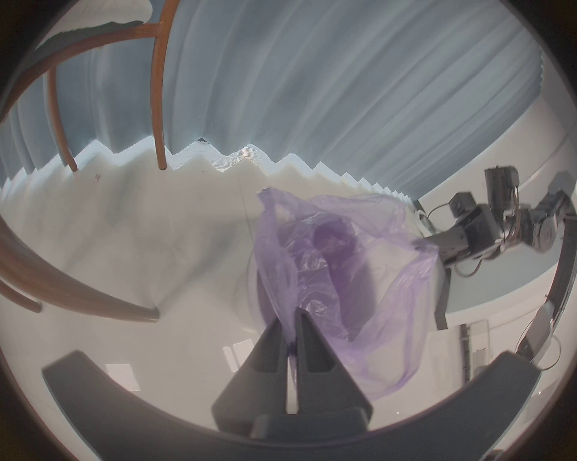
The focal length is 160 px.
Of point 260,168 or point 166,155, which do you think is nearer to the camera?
point 166,155

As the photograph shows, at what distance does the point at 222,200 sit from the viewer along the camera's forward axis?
1.455 feet

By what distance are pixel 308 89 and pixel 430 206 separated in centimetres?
203.8

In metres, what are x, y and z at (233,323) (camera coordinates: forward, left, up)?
(0.318, 0.129, -0.215)

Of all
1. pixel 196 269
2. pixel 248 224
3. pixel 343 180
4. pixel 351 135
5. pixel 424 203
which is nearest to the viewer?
pixel 196 269

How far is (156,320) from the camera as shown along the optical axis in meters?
0.233

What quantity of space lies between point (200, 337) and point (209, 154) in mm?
571

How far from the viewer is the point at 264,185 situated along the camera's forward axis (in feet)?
1.844

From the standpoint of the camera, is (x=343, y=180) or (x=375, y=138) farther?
(x=343, y=180)

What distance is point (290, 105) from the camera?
1.386ft

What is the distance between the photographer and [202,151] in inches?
19.24

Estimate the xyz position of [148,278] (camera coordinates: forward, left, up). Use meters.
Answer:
(0.261, 0.306, -0.106)

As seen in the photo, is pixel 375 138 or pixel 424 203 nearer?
pixel 375 138

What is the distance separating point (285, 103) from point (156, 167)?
0.462 meters

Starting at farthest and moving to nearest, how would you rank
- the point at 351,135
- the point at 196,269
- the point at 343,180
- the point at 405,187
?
the point at 405,187 → the point at 343,180 → the point at 351,135 → the point at 196,269

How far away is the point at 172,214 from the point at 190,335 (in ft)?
0.974

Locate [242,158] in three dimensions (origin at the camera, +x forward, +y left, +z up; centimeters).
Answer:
(57.0, 18.1, 28.5)

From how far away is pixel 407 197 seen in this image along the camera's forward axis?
1436 millimetres

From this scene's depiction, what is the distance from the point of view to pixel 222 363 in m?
0.266

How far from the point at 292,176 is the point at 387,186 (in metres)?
0.875

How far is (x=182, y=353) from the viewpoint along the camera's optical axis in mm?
234

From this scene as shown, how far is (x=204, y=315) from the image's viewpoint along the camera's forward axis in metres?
0.293

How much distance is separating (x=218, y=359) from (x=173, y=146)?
0.582m
